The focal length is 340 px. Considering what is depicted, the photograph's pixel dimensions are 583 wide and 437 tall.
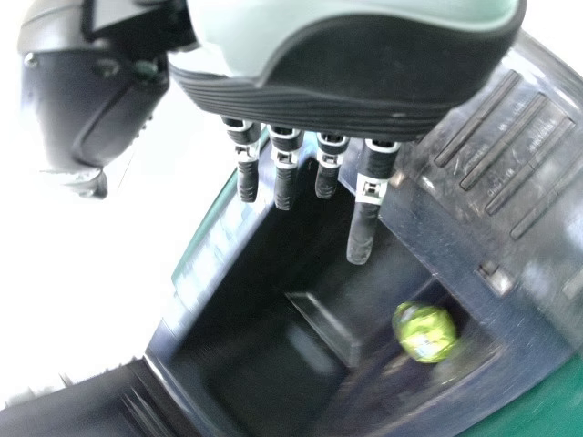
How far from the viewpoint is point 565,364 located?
0.141 metres

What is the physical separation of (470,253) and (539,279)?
37mm

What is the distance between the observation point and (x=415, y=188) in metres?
0.169

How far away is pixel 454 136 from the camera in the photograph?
0.158 m

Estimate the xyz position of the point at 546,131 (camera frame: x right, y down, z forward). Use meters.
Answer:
(0.109, -0.039, 0.138)

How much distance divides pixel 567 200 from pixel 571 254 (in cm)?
2.5

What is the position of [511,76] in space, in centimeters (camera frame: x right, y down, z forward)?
(9.6, -6.7, 14.4)

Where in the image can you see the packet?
[425, 332]

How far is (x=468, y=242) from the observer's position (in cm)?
15.9

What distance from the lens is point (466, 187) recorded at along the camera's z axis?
157 mm

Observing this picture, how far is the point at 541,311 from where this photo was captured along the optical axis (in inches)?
5.64

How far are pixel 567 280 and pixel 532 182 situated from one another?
1.99 inches

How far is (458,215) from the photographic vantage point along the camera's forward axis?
16.0cm

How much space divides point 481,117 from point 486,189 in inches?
1.40

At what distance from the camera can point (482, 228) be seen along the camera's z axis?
0.508 feet
